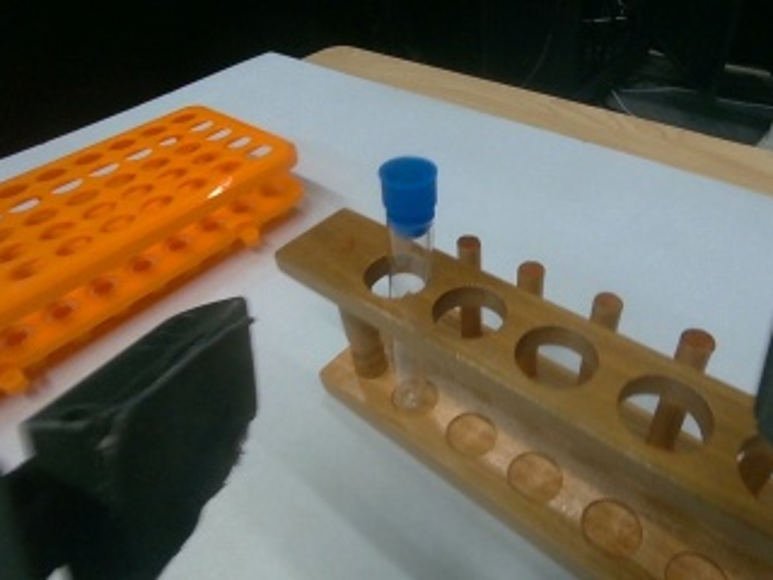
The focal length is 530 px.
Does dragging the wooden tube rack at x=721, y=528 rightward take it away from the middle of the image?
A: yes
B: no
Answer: A
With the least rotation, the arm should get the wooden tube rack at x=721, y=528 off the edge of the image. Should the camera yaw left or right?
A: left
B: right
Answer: A
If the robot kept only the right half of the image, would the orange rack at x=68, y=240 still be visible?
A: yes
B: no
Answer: B
